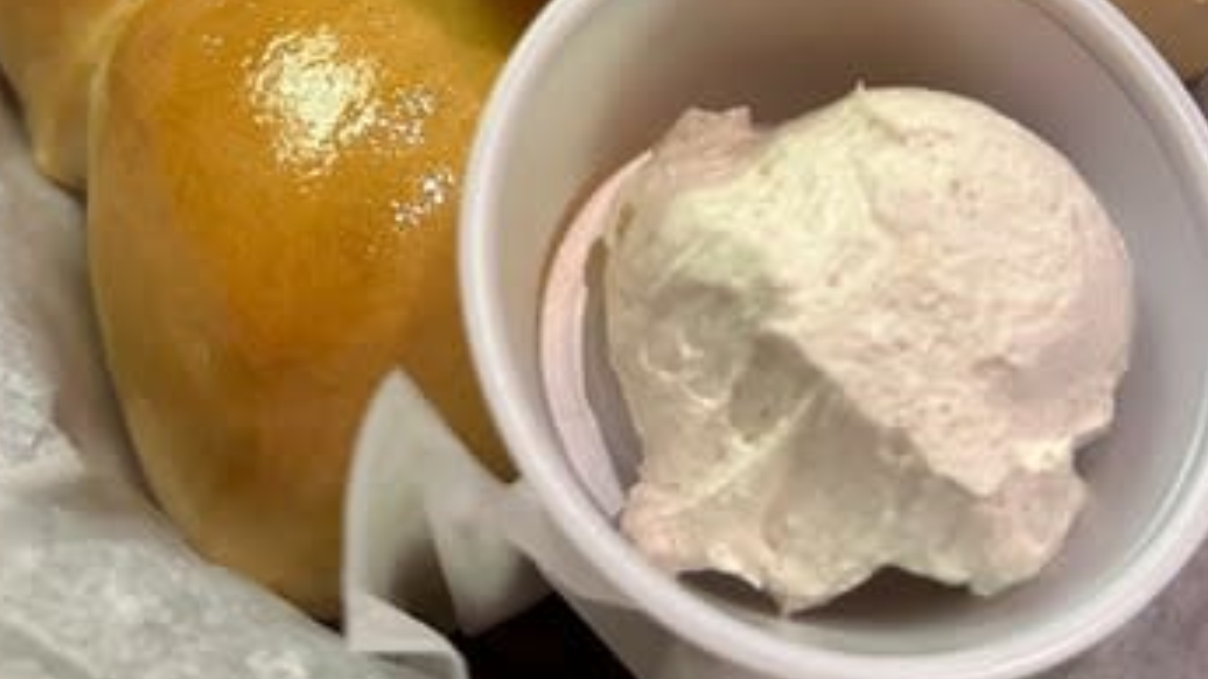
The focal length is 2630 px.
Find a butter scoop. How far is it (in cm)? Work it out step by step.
Position in the image: (863, 341)
Endpoints: (625, 404), (1129, 278)
Size in pixels = sqrt((1129 - 625)^2 + (404 - 278)^2) = 520 px
Physical size ≈ 4.0 cm
Depth = focal length * physical size / size in pixels = 2630 * 4.0 / 520 = 20.2 cm
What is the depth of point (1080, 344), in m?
0.204
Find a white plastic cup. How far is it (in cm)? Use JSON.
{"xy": [796, 57], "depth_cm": 22.7}
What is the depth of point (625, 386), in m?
0.210
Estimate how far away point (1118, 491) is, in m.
0.209
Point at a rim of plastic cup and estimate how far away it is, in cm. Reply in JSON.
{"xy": [1153, 110], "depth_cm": 21.5}
